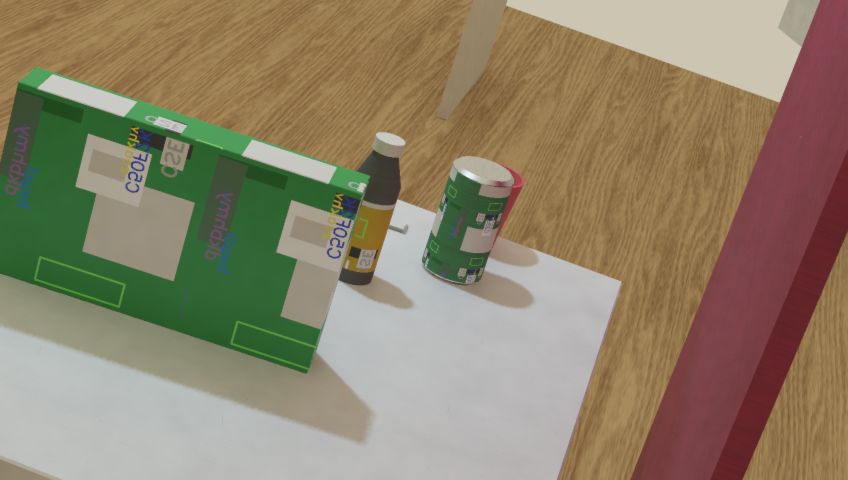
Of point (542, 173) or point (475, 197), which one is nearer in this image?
point (475, 197)

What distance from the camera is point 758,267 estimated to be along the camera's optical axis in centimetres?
149.1

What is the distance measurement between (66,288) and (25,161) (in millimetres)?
122

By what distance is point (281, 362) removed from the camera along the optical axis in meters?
1.648

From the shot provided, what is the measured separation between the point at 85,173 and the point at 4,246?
0.107m

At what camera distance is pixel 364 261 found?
1.841 meters

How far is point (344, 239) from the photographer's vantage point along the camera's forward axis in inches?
62.90

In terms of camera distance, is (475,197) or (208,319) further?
(475,197)

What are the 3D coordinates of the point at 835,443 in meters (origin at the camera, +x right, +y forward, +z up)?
(0.884, 3.967, -0.437)

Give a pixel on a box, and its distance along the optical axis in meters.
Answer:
(173, 218), 1.610 meters

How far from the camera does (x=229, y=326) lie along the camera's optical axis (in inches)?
64.61

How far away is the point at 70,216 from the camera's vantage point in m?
1.621

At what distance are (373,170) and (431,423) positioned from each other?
29.4cm

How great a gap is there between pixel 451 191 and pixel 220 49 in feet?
10.851

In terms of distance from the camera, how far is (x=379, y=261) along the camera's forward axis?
1921 mm

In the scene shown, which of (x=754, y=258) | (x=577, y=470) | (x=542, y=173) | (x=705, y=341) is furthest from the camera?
(x=542, y=173)

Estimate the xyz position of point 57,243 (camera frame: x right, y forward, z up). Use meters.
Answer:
(-0.324, 1.632, -0.003)

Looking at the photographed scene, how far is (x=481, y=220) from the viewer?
1.893 meters
